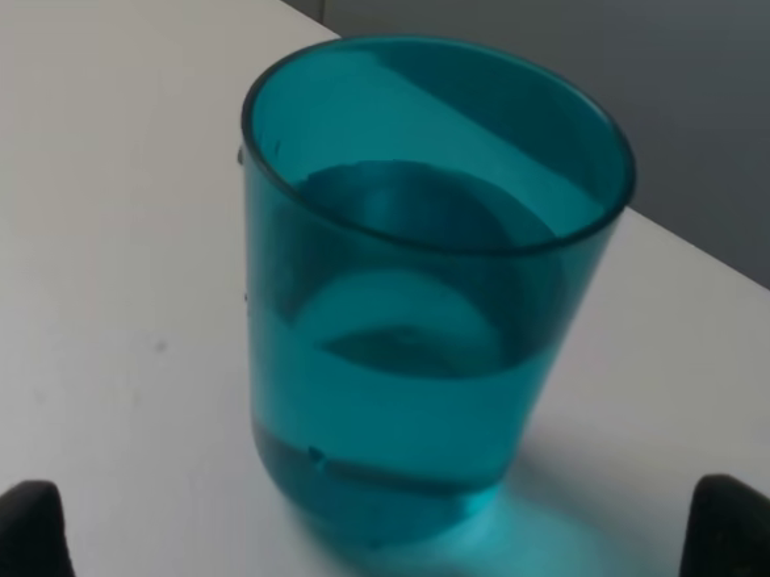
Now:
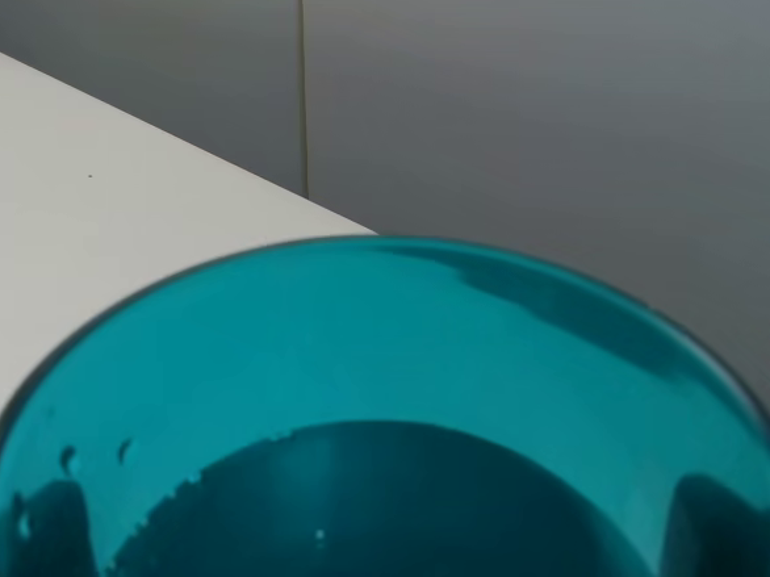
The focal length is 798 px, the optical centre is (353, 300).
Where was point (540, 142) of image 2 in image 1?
[541, 5]
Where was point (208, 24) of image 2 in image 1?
out of view
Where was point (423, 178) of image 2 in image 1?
[434, 27]
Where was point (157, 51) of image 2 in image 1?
out of view
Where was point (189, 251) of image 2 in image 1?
[240, 65]
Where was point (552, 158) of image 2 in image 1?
[549, 20]
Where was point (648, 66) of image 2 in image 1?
out of view
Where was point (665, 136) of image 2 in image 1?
[645, 10]
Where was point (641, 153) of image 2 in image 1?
[624, 23]
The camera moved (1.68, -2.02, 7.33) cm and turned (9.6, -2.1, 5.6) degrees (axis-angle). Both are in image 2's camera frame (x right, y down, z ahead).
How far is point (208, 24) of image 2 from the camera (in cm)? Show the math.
In image 1: out of view, so can't triangulate
Depth by eye ≈ 45.4 cm
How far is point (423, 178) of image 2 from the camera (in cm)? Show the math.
In image 1: (434, 27)
Lens distortion: small
Corrected for the turn = (434, 27) rotated by (-9.6, 2.1, -5.6) degrees = (440, 161)
Disparity in x = 440 - 423 = 17 px
Pixels from centre = 440 - 353 = 87 px
Depth = (focal length × move right - pixels from centre × move ahead) / disparity = (798 × 1.68 - 87 × 7.33) / 17 = (1340.64 - 637.71) / 17 = 702.93 / 17 = 41.3 cm
